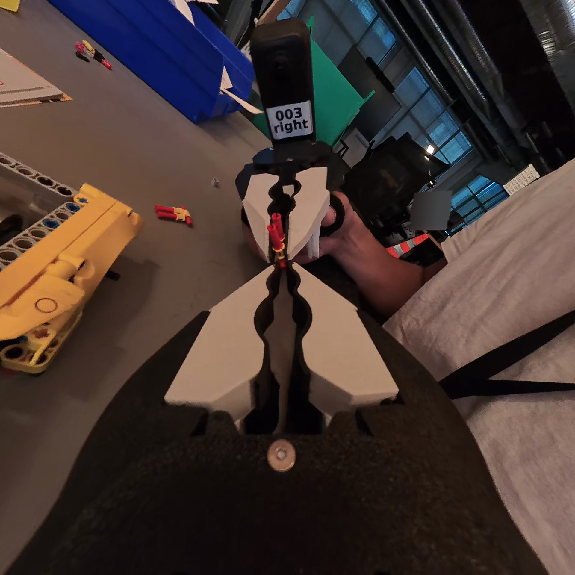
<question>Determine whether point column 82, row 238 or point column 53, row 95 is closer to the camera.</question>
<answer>Point column 82, row 238</answer>
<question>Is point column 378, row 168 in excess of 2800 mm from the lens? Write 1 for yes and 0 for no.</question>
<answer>0</answer>
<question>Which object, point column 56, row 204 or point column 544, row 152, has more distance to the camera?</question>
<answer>Point column 544, row 152</answer>
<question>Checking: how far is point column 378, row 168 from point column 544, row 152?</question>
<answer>5656 mm</answer>
